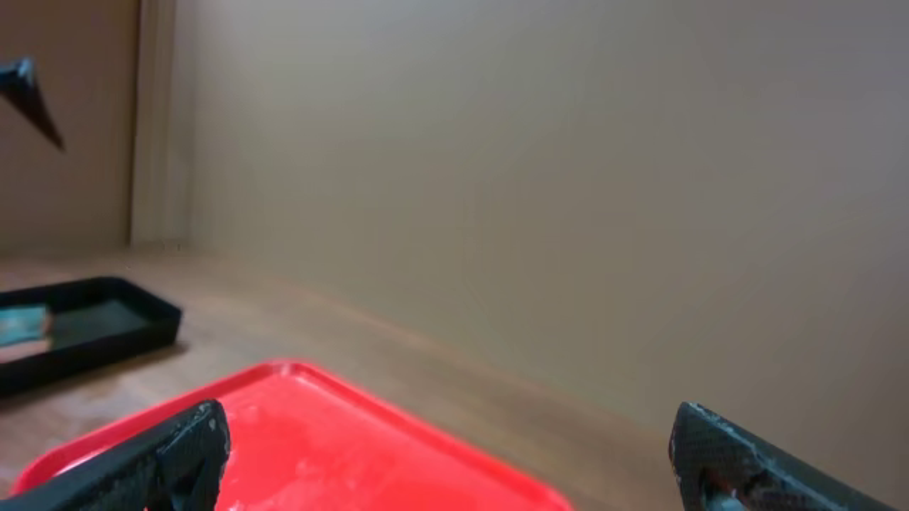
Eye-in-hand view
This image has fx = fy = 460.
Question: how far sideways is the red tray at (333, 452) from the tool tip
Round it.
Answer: Around 12 centimeters left.

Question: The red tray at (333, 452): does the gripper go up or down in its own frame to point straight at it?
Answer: The gripper should go down.

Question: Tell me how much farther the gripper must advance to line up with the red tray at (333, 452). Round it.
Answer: Approx. 26 centimeters.

